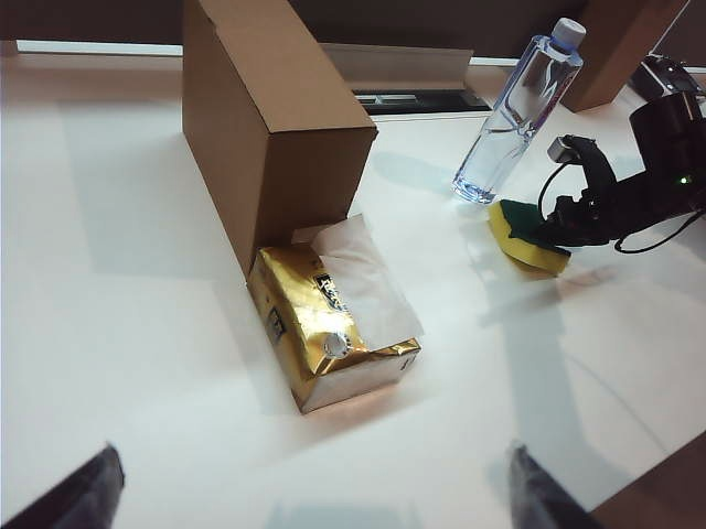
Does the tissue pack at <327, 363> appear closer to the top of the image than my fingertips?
yes
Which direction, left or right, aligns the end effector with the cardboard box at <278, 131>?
left
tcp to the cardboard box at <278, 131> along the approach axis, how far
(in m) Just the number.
0.291
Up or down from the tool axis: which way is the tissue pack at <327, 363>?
down
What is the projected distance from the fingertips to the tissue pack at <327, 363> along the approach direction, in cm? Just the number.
23.1
